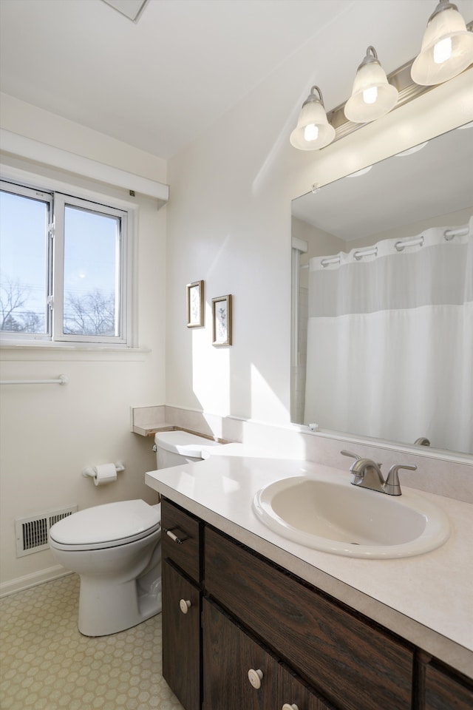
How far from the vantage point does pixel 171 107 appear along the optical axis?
6.17 ft

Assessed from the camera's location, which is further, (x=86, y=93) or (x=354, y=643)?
(x=86, y=93)

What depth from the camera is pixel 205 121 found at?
198 centimetres

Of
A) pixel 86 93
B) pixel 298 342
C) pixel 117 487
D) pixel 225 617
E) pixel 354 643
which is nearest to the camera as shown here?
pixel 354 643

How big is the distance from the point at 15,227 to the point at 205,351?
3.96 feet

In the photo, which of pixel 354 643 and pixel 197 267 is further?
pixel 197 267

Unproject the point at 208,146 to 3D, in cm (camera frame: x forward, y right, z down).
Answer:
(202, -15, -117)

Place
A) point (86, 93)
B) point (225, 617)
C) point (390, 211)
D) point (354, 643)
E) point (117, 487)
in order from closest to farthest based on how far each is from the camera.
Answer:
point (354, 643) < point (225, 617) < point (390, 211) < point (86, 93) < point (117, 487)

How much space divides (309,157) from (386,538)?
137 centimetres

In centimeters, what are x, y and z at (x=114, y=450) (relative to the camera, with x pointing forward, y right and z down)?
(217, -74, 57)

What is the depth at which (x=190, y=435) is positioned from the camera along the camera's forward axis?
6.58ft

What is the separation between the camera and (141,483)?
2285 mm

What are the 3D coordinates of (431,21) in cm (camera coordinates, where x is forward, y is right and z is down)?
(92, 50, -85)

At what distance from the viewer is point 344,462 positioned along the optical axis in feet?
4.18

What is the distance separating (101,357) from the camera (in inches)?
83.3

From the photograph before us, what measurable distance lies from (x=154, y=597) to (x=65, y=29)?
2.51 metres

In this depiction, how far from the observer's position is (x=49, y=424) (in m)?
1.95

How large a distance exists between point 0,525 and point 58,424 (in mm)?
537

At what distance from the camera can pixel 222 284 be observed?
1896mm

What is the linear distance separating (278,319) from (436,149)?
0.79 m

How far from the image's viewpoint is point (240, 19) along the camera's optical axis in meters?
1.38

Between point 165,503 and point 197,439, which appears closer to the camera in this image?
point 165,503

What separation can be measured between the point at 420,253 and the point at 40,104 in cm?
200
